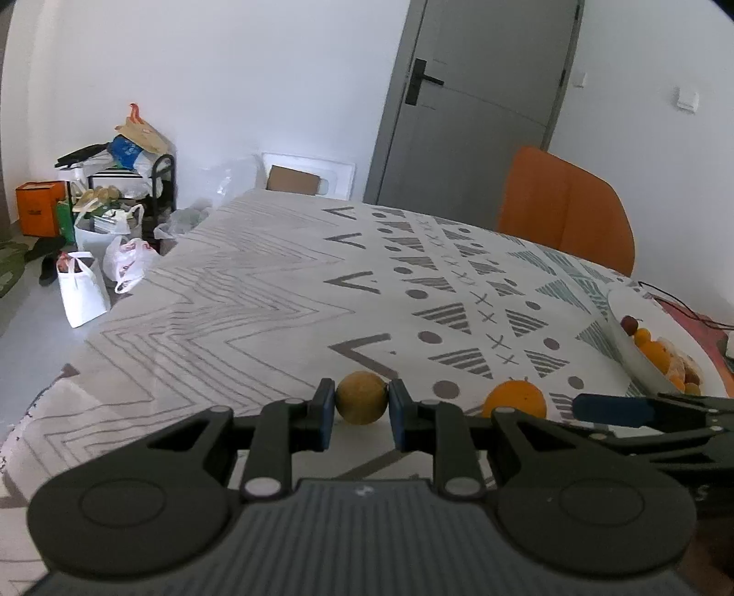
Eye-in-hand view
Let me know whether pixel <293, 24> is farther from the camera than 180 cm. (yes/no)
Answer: no
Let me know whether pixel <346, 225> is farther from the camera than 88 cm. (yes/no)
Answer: no
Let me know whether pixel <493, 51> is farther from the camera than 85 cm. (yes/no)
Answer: yes
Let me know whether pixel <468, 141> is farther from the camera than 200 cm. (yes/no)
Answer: no
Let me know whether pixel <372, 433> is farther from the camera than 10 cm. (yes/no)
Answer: yes
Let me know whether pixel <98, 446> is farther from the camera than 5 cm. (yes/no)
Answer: yes
